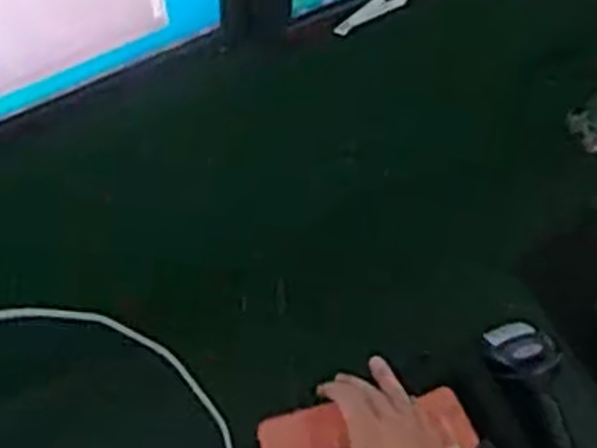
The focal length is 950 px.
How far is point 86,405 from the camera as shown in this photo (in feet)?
2.73

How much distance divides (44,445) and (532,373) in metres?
0.43

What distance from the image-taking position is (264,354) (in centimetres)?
83.0

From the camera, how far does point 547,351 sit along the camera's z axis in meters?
0.82

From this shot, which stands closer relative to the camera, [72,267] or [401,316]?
[401,316]

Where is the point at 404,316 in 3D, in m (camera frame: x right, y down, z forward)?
(0.090, 0.079, 0.804)

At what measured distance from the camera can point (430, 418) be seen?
0.75m

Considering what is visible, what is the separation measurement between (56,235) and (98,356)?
137mm

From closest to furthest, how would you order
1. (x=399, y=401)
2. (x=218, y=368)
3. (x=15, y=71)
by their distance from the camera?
(x=15, y=71), (x=399, y=401), (x=218, y=368)

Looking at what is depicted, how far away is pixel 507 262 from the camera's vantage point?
34.24 inches

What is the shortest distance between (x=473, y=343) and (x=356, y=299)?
4.27 inches

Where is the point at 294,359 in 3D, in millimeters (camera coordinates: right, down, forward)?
(-4, 118, 819)

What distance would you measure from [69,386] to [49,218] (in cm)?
17.2

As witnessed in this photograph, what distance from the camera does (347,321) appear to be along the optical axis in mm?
810

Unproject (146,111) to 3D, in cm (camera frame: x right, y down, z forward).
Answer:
(-14.2, -10.4, 89.2)

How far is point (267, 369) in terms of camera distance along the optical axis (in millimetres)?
825

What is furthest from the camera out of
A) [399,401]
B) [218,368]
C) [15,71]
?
[218,368]

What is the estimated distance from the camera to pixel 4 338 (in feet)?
2.77

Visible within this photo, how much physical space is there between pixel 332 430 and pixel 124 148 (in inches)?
13.30

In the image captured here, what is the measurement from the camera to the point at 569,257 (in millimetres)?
917

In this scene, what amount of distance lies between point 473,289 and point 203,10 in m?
0.45

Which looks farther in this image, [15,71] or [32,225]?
[32,225]
